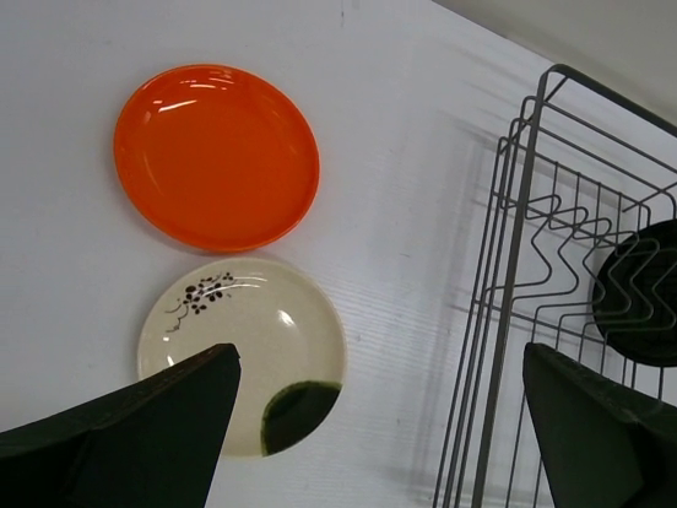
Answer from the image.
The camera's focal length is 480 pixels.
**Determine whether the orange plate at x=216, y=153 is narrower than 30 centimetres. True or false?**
True

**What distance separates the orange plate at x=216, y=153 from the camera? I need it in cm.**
38.2 centimetres

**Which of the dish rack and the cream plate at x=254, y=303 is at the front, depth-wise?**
The cream plate

